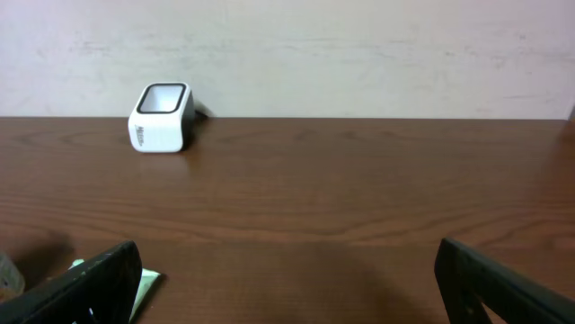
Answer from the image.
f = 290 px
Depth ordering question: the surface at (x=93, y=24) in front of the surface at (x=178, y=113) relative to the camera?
no

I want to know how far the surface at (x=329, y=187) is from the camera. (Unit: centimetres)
Around 40.7 cm.

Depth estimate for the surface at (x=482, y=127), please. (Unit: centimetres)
The camera is 57.2 cm from the surface at (x=482, y=127).

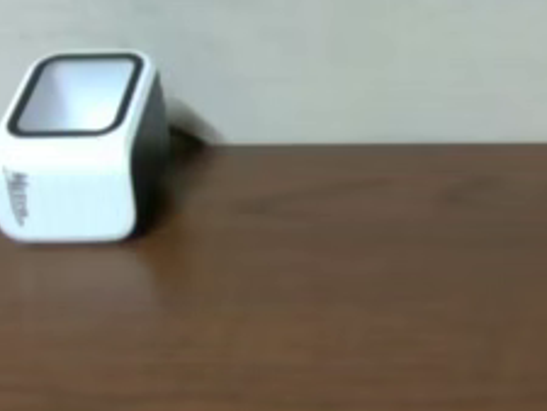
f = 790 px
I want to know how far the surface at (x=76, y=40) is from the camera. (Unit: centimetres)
Around 63.2 cm.

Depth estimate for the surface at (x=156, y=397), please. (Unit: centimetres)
The camera is 38.0 cm from the surface at (x=156, y=397).

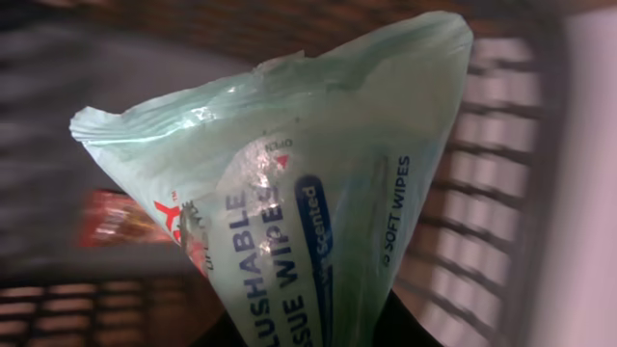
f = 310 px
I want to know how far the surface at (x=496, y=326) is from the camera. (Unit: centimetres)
Around 24.1 cm.

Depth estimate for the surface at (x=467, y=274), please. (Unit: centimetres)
The camera is 26.5 cm from the surface at (x=467, y=274).

